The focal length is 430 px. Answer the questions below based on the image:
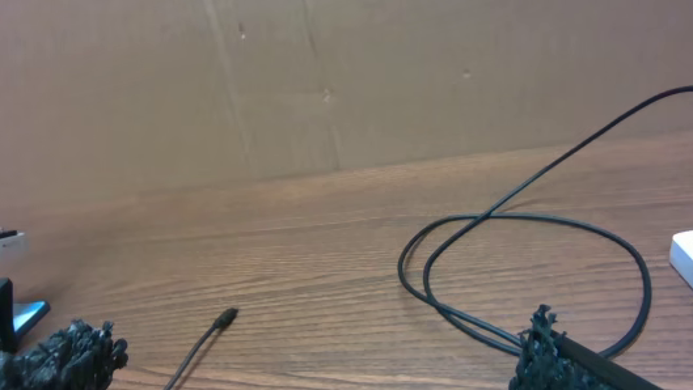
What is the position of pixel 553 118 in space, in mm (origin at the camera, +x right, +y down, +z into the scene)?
(271, -101, 574)

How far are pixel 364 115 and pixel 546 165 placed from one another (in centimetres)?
24.7

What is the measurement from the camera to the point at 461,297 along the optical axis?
1.200 ft

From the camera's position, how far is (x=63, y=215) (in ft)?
2.433

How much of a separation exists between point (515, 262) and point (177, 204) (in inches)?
20.18

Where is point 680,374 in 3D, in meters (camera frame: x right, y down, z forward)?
(0.203, 0.110, 0.272)

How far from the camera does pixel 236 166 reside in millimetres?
694

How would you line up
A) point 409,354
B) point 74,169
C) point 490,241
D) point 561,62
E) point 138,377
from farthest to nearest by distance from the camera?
point 74,169
point 561,62
point 490,241
point 138,377
point 409,354

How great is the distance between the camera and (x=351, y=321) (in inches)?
14.35

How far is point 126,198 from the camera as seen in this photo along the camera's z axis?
75.0cm

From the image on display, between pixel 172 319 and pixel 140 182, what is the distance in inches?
16.30

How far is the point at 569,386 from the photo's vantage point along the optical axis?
0.081m

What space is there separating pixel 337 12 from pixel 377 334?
0.417 meters

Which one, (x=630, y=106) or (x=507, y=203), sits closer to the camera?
(x=507, y=203)

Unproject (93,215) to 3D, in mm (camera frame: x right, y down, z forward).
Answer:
(-441, 35, 710)

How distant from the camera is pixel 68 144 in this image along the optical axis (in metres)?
0.736

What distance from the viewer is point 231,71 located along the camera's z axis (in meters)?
0.622

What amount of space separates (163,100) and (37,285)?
323 mm

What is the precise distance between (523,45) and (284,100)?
32.7cm

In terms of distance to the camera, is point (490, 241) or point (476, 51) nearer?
point (490, 241)

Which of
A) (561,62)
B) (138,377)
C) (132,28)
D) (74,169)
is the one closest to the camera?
(138,377)

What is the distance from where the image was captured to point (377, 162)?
648 millimetres
